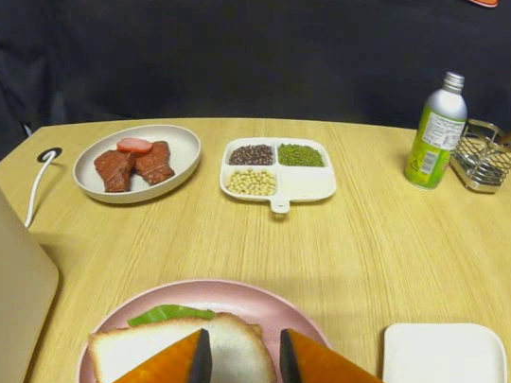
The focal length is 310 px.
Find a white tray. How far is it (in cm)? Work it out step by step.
Location: (307, 183)
Endpoints: (220, 175), (334, 175)
Span in the image = 334 - 220 = 114 px
Real span: about 16.3 cm
Depth = focal length * real span / span in the image = 310 * 16.3 / 114 = 44.3 cm
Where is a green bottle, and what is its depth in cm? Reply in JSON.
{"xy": [446, 113], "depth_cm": 33.3}
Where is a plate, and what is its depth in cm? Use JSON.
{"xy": [181, 138], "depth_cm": 50.4}
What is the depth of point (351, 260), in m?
0.320
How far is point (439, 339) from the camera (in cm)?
22.3
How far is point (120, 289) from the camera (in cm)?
28.5
